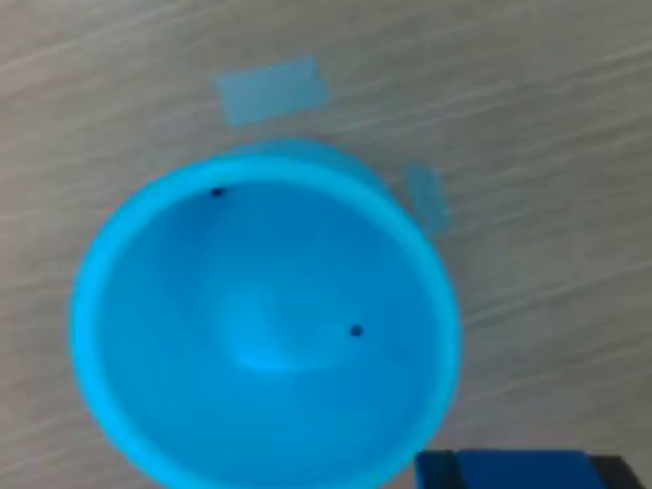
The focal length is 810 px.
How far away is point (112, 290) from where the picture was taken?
212 millimetres

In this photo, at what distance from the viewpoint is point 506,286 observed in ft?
0.918

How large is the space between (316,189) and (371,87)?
7.7 cm

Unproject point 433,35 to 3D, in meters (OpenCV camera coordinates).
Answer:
(0.034, -0.066, 0.255)

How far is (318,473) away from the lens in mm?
228

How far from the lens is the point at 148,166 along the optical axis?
27.2 centimetres

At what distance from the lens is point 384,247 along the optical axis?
0.266 m

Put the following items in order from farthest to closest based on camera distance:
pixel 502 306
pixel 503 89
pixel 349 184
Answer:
pixel 502 306, pixel 503 89, pixel 349 184

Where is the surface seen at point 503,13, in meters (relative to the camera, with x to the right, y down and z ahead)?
(0.056, -0.072, 0.252)

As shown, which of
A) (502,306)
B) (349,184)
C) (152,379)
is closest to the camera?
(349,184)

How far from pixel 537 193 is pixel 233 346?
11.6cm

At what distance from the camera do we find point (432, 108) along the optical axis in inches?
10.31

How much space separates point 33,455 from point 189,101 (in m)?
0.145

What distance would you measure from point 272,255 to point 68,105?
0.268ft

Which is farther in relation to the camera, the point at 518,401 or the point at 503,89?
the point at 518,401

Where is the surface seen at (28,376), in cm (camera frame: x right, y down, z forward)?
(-10.5, 4.7, 29.7)

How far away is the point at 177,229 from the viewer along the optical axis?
260mm

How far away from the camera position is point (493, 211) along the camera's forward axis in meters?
0.272

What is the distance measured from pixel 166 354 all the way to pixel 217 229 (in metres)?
0.044

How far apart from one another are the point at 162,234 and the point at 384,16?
9.7cm

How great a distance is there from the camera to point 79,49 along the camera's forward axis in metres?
0.261

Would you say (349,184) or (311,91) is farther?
(311,91)
